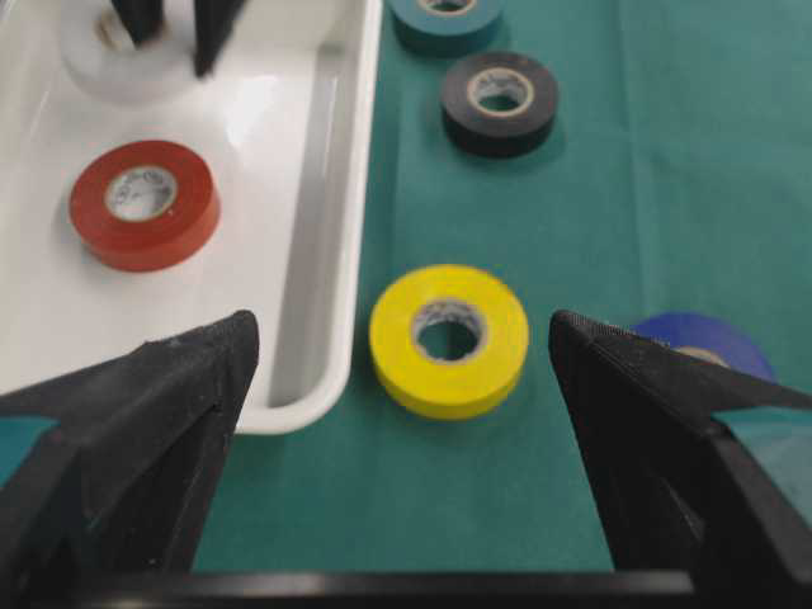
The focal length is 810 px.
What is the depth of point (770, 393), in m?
0.111
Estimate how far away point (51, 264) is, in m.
0.424
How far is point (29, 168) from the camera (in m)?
0.459
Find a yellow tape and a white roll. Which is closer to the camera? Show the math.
Yellow tape: at (458, 390), depth ≈ 36.6 cm
White roll: at (119, 72), depth ≈ 40.4 cm
Compare the depths: 36.6 < 40.4
Closer to the camera: yellow tape
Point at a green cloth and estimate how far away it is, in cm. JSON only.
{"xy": [664, 199], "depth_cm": 44.2}
